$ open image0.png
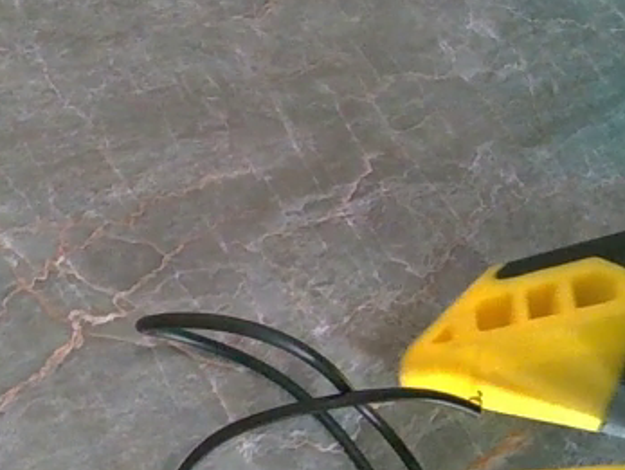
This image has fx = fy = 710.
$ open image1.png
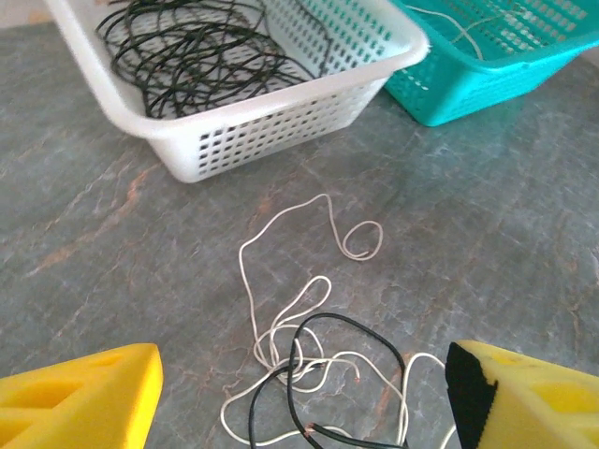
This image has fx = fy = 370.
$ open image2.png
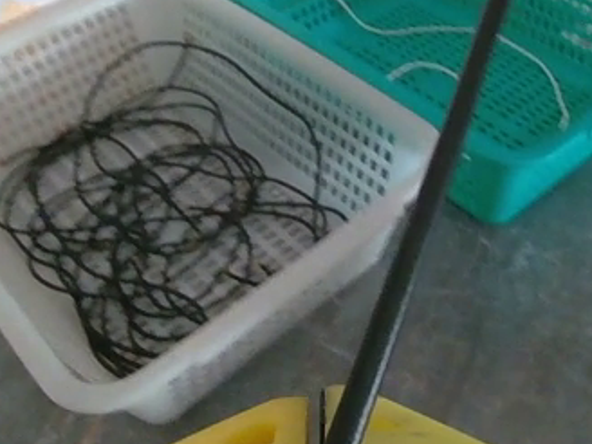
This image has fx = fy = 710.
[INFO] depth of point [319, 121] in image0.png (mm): 228
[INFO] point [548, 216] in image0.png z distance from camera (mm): 256
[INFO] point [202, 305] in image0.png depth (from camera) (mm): 188
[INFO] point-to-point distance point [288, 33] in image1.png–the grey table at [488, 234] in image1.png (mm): 316
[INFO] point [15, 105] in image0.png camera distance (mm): 186
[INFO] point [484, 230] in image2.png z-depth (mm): 514
